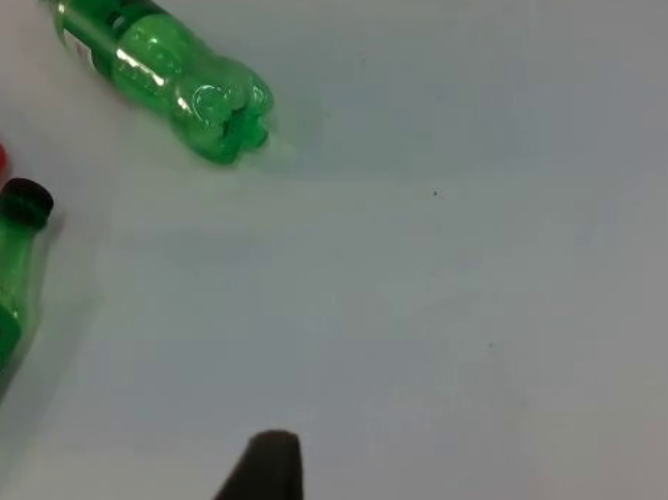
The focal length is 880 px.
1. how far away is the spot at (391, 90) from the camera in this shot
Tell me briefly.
59.4 centimeters from the camera.
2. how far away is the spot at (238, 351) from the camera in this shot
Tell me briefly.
46.6 centimeters from the camera.
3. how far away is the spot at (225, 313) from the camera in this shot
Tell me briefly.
48.2 centimeters from the camera.
